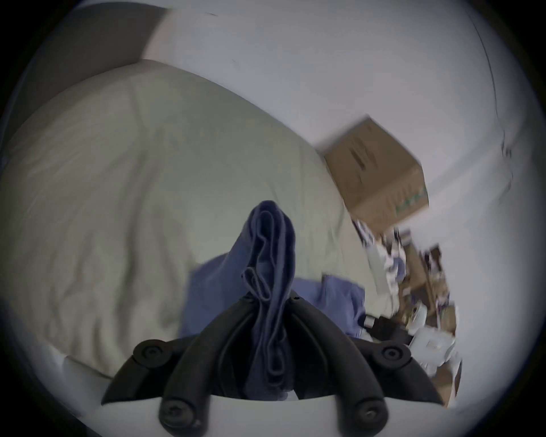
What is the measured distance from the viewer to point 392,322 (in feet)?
0.713

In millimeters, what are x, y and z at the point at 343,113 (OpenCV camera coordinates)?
(497, -747, 908)

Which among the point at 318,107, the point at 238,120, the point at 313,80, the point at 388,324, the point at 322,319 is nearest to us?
the point at 322,319

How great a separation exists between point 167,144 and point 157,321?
36.3cm

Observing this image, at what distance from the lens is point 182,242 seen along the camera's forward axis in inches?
9.28

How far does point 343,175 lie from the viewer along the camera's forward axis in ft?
3.167

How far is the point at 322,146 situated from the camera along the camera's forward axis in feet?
3.744

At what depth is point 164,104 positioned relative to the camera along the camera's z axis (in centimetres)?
36.3

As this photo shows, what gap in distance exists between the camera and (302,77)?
2.364 ft

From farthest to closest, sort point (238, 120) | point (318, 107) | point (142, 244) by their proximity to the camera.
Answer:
point (318, 107)
point (238, 120)
point (142, 244)

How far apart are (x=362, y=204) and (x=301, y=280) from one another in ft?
2.138

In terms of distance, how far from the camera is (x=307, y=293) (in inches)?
13.33

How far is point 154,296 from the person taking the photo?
0.167m

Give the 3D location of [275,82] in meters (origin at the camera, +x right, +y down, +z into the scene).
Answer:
(0.015, -0.823, 0.749)

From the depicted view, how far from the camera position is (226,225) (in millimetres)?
309

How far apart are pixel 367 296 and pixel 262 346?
2.055ft

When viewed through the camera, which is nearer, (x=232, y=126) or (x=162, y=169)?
(x=162, y=169)

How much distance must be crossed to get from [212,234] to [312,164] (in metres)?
0.745

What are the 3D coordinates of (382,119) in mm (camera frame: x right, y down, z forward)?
(841, -771, 908)

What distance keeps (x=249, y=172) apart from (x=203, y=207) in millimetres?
199

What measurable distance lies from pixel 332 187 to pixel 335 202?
0.484 feet

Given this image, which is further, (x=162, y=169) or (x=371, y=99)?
(x=371, y=99)

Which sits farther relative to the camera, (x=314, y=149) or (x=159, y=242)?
(x=314, y=149)
